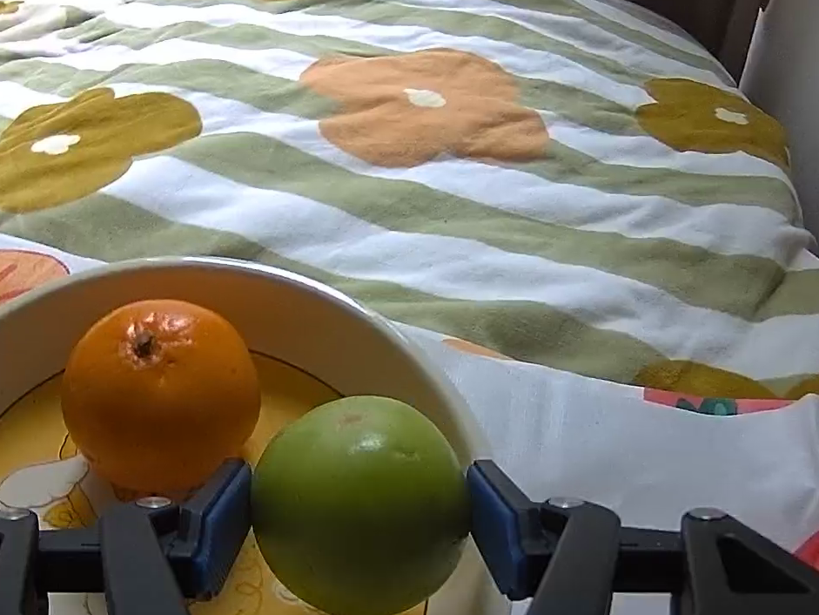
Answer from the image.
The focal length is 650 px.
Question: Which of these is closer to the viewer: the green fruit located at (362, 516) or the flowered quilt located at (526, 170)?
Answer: That's the green fruit.

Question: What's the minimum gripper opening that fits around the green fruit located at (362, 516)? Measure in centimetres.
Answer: Around 4.5 cm across.

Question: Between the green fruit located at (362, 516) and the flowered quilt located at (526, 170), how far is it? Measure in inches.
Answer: Somewhere around 22.9 in.

